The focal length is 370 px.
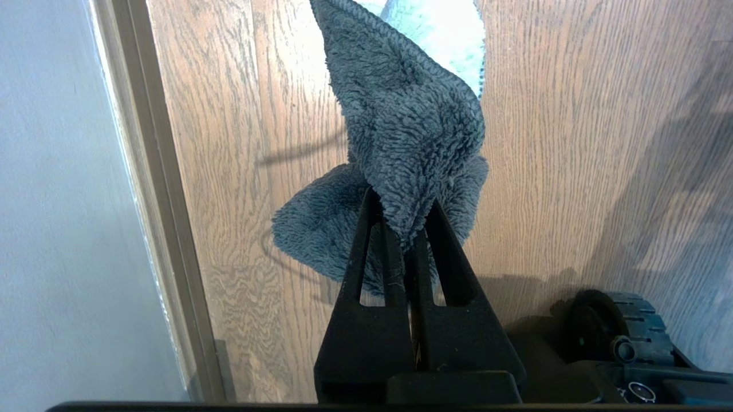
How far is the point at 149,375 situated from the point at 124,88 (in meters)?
0.343

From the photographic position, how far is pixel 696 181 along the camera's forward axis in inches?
18.72

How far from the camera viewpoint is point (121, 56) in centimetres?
37.6

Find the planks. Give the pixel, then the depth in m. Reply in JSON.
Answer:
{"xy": [572, 143], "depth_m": 0.461}

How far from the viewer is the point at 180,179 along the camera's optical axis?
0.489m

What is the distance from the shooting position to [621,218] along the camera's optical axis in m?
0.501

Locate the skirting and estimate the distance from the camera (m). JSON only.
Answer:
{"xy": [166, 201], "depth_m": 0.462}

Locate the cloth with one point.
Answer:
[401, 131]

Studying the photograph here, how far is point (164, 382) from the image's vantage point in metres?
0.497

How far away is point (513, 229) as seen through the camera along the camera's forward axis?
511mm

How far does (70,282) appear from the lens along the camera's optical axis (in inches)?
13.36

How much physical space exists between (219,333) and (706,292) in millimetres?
741

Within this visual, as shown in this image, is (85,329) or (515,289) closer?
(85,329)

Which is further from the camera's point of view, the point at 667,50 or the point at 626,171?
the point at 626,171

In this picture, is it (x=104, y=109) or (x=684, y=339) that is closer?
(x=104, y=109)

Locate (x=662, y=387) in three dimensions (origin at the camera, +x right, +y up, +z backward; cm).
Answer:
(28.7, -17.0, -36.1)

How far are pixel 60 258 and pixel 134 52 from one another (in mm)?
221

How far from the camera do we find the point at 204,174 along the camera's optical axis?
1.603ft

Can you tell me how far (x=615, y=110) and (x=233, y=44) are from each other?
455 mm

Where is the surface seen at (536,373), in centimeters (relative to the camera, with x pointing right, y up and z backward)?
(19.1, -18.2, -41.8)
